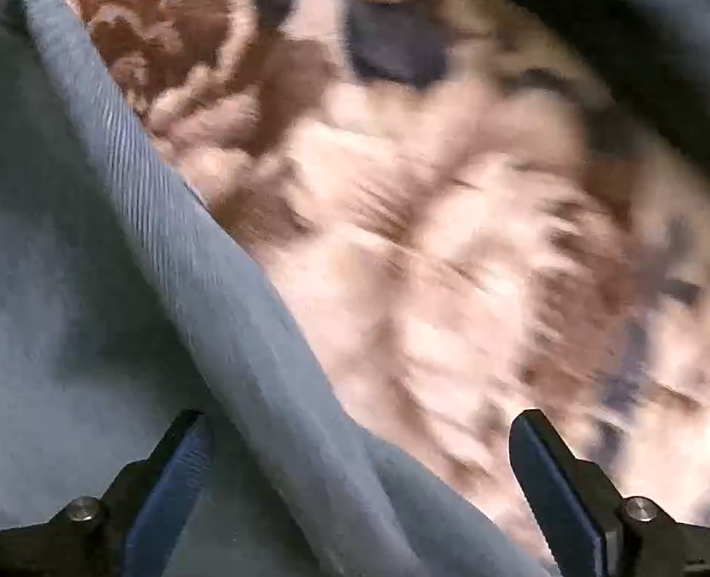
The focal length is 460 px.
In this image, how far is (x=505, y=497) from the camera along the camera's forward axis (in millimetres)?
191

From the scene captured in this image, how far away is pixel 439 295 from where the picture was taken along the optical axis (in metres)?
0.17

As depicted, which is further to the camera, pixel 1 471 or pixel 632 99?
pixel 632 99

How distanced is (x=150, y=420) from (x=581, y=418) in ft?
0.60

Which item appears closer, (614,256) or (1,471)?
(1,471)

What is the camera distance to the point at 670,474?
8.55 inches

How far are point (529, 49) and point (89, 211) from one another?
0.17 metres

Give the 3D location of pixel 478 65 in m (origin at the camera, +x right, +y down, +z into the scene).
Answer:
(0.045, -0.082, 0.152)

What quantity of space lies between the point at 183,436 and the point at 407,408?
96 mm

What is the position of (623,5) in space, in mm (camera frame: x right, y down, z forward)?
(97, -102, 123)

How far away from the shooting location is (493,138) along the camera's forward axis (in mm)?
159

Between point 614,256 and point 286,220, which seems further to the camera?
point 614,256

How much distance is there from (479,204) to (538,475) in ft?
0.33

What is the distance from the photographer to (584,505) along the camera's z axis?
7.2 centimetres

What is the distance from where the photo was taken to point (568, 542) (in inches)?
2.90

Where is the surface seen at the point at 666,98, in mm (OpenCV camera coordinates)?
(130, -80, 149)

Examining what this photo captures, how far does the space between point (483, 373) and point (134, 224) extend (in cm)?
13.6

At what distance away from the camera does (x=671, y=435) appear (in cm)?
21.0

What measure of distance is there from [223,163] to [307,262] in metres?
0.04

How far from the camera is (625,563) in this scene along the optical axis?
0.06 metres

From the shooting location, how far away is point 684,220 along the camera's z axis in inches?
7.27
